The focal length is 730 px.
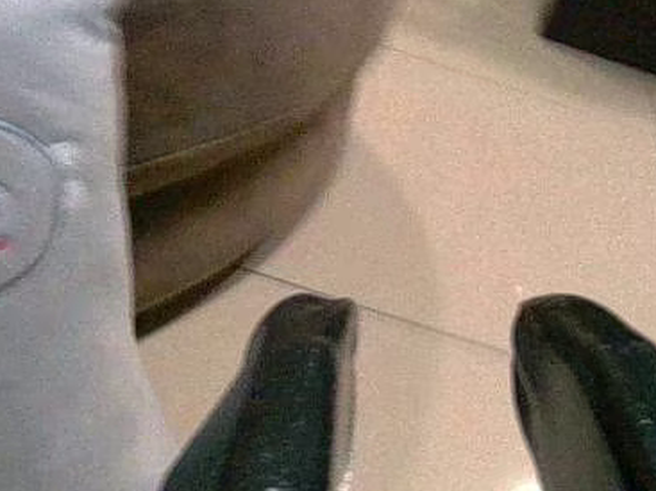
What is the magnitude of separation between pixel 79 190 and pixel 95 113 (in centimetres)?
3.4

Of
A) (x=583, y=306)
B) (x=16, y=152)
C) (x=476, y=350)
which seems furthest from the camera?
(x=476, y=350)

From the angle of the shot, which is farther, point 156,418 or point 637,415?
point 156,418

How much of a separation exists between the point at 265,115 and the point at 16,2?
0.245 m

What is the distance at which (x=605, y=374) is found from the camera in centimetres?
7.3

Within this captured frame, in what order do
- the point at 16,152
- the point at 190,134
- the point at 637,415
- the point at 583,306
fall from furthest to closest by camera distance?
1. the point at 190,134
2. the point at 16,152
3. the point at 583,306
4. the point at 637,415

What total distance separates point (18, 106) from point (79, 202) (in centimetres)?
4.6

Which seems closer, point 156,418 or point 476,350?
point 156,418

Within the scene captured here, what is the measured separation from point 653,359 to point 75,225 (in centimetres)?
27.9

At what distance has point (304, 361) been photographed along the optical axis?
0.075 meters

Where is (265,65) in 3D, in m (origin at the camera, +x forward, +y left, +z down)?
(0.492, 0.042, -0.120)

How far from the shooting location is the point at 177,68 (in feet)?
1.425

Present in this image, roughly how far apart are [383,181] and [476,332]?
23.2 cm

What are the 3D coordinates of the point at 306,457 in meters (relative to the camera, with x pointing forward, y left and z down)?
(0.064, 0.002, 0.019)

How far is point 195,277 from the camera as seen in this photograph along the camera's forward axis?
650 millimetres

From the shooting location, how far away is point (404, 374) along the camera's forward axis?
2.223 ft

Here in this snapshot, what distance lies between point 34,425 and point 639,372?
306 millimetres

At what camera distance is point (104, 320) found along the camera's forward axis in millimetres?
346

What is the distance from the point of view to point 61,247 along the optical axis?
12.22 inches

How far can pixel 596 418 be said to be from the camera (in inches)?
2.70

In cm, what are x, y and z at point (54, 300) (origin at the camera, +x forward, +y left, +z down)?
(31.4, 11.5, 2.4)

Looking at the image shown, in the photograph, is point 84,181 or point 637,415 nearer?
point 637,415

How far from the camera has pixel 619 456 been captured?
6.3 cm
